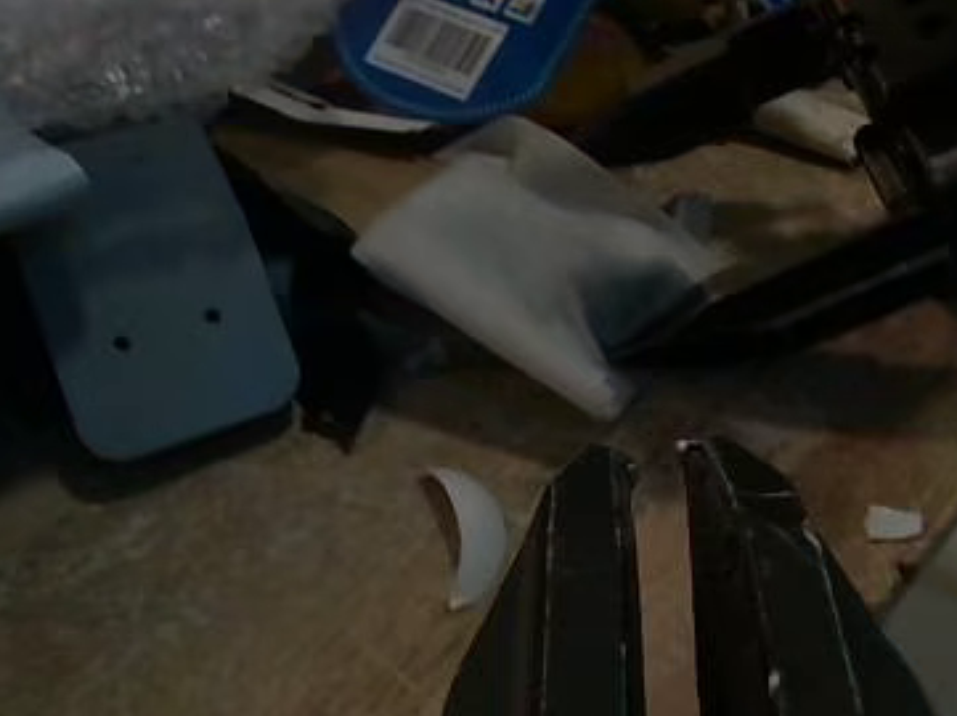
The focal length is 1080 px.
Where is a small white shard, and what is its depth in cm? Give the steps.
Position in the image: (475, 531)
Endpoints: (445, 540), (510, 525)
Span in the image = √((510 − 445)² + (540 − 525)²) = 67 px
Actual span ≈ 1.5 cm
Depth = focal length × actual span / span in the image = 1080 × 1.5 / 67 = 24.2 cm
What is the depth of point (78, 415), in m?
0.248
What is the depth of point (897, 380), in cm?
27.7
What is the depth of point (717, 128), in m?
0.282
